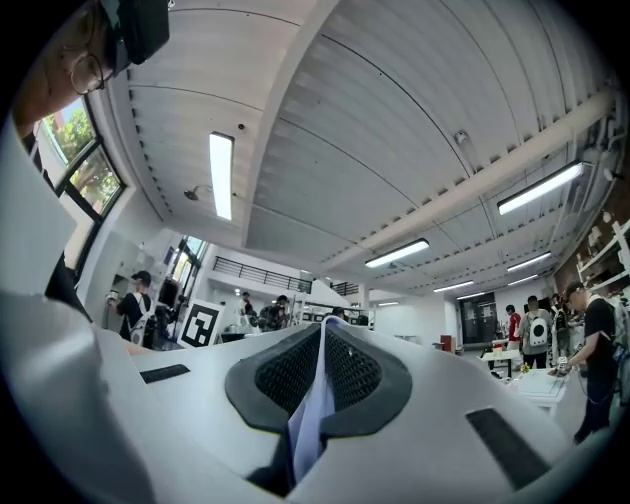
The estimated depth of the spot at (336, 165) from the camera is 138.1 cm.
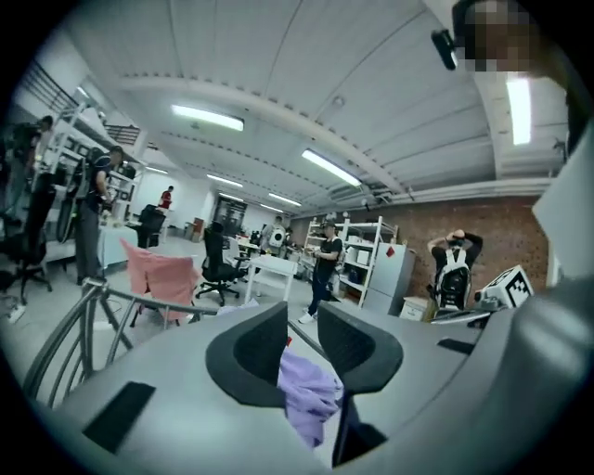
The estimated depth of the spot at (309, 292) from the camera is 330.3 cm.
